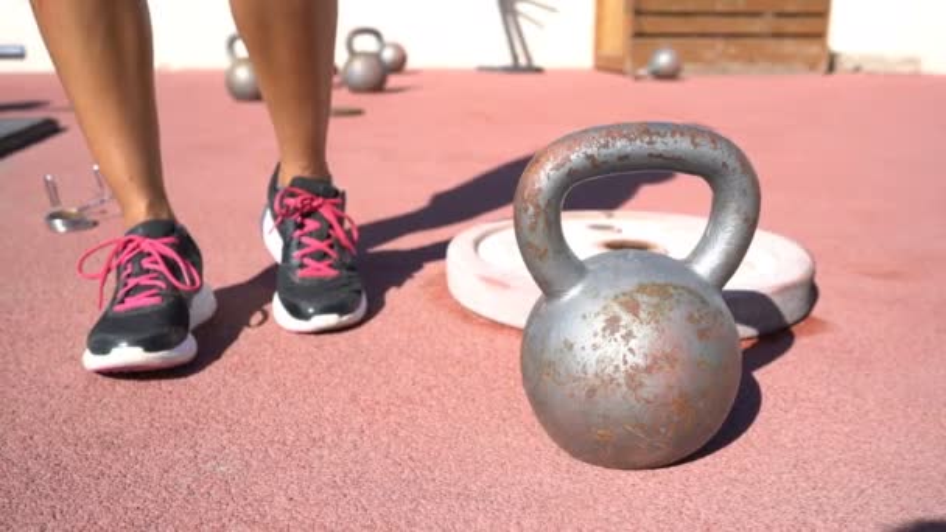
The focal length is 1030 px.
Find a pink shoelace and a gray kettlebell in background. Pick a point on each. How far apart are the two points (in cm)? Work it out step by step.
Pink shoelace: at (148, 266), depth ≈ 109.9 cm
Gray kettlebell in background: at (240, 73), depth ≈ 332.3 cm
Offset in the image plane ≈ 73.8 cm
Depth offset = 332.3 - 109.9 = 222.4 cm
Distance = √(offset in the image plane² + depth offset²) = √(73.8² + 222.4²) = 234.3 cm
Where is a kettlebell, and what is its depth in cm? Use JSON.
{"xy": [632, 304], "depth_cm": 86.9}
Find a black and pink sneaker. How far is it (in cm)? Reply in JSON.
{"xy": [313, 257], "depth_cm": 118.0}
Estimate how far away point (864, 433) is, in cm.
96.3
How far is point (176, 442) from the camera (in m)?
0.964
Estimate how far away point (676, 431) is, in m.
0.876
